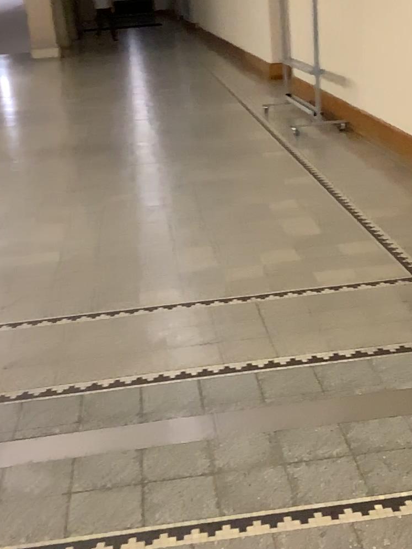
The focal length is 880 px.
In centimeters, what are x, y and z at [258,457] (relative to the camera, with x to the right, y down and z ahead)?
(15, 53, 256)

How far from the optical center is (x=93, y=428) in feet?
9.23

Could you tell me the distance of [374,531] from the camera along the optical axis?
2.18 metres

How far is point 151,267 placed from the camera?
4.28 meters

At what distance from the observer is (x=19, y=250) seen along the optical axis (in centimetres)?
474

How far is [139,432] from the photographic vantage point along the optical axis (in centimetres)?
276

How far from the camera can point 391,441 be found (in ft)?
8.46

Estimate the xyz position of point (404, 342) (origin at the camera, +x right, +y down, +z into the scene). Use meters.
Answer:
(0.72, 0.25, 3.21)

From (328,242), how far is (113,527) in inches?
94.6

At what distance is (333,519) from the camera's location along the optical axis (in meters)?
2.24

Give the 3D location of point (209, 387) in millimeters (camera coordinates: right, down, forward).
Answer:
(12, 383, 3020)

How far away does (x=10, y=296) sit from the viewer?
161 inches

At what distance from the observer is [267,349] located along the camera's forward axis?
10.7 ft
